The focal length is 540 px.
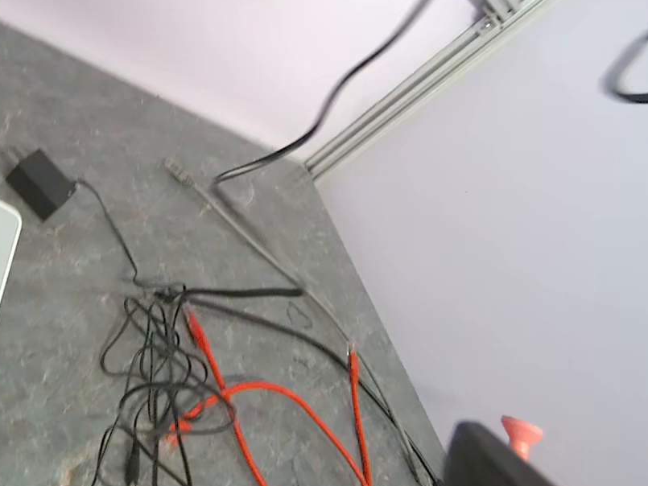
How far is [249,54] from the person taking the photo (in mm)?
765

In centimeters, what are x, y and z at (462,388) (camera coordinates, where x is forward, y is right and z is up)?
(91.8, 18.1, -18.7)

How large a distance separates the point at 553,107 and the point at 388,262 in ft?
1.069

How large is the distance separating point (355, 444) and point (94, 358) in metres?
0.342

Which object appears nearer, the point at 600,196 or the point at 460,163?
the point at 600,196

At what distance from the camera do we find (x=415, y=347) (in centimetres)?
95.4

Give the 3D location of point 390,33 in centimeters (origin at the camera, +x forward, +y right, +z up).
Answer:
(88.5, 10.0, 31.0)

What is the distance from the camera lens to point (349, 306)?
846 millimetres

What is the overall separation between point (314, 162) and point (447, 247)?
0.269 meters

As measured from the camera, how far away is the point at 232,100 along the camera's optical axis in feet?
2.697

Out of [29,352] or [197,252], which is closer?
[29,352]

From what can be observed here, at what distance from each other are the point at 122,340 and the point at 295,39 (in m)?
0.513

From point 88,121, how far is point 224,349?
26.7cm

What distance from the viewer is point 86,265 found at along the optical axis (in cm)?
44.2

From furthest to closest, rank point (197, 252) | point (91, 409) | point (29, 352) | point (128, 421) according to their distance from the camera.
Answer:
1. point (197, 252)
2. point (128, 421)
3. point (91, 409)
4. point (29, 352)

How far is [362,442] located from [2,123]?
496 mm

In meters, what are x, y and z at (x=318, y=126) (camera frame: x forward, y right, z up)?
(0.946, -0.013, 0.186)

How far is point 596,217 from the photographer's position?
2.871ft

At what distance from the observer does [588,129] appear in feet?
2.918

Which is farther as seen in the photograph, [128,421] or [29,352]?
[128,421]

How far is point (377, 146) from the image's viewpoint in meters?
1.031

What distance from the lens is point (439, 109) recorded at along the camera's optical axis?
988 mm

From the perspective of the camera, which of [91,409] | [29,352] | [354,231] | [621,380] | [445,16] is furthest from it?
[354,231]
